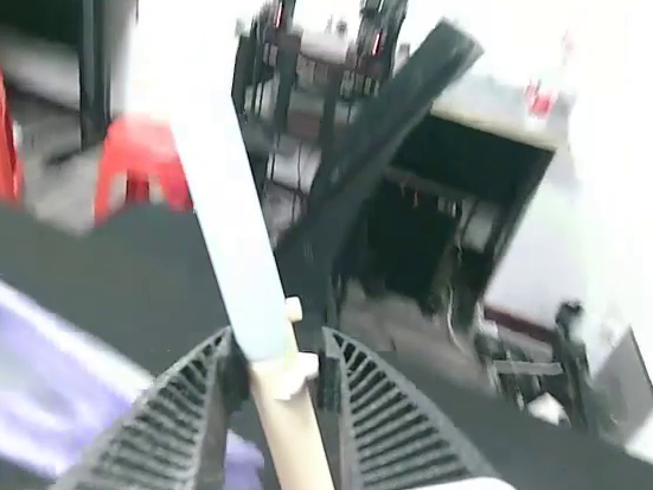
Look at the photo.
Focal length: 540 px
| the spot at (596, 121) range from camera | 5.1 ft |
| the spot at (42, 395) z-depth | 1.2 ft |
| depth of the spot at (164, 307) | 1.5 ft |
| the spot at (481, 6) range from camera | 5.4 ft |
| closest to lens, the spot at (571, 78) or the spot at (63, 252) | the spot at (63, 252) |
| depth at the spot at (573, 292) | 5.8 ft |
